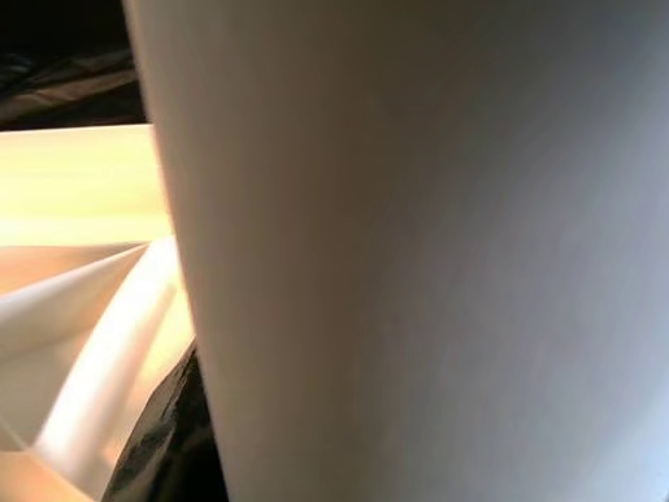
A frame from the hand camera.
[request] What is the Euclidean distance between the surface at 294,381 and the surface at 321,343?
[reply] 0.6cm
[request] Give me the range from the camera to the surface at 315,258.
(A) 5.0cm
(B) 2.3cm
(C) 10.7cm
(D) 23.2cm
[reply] A
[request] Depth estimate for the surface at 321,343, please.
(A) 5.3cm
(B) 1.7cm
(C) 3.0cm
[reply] A
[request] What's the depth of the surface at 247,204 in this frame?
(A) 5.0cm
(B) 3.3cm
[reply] A
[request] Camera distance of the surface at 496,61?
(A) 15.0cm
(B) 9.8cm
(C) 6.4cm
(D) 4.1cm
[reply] D
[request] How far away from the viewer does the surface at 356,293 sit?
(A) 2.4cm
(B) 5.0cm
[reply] B
